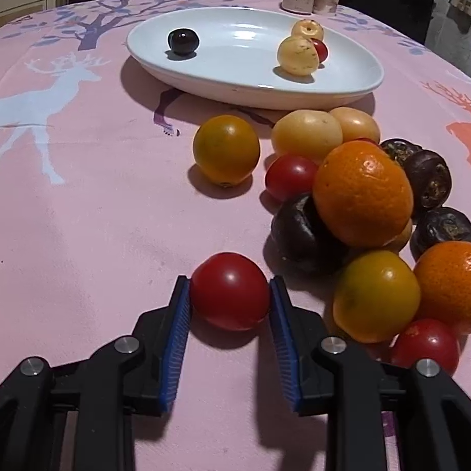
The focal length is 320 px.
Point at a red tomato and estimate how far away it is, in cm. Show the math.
Pixel: (229, 288)
Endpoints: (189, 291), (269, 291)
Size in pixels = 269 - 189 = 80 px
True size ≈ 2.9 cm
Depth = focal length · true size / size in pixels = 320 · 2.9 / 80 = 11.6 cm
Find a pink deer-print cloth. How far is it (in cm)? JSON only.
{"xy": [52, 211], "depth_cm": 15.1}
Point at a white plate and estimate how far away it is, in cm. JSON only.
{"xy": [232, 67], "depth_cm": 28.4}
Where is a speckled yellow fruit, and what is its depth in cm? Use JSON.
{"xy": [309, 134], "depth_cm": 16.9}
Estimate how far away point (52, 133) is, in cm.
19.9
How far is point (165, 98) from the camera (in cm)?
24.5
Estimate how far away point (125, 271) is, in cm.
13.4
